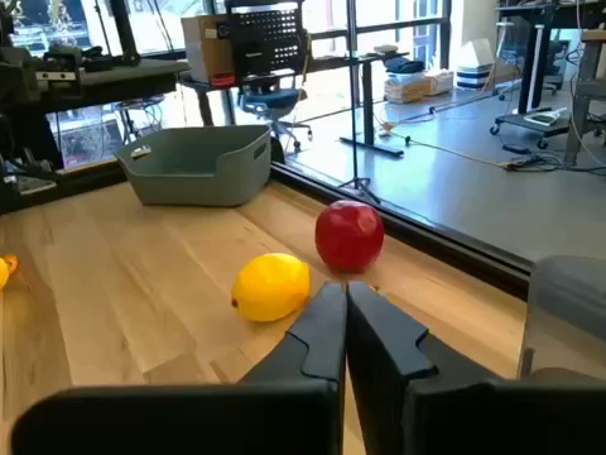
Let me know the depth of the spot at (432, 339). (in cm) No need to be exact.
7 cm
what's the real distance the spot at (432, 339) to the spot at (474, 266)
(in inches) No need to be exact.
13 in
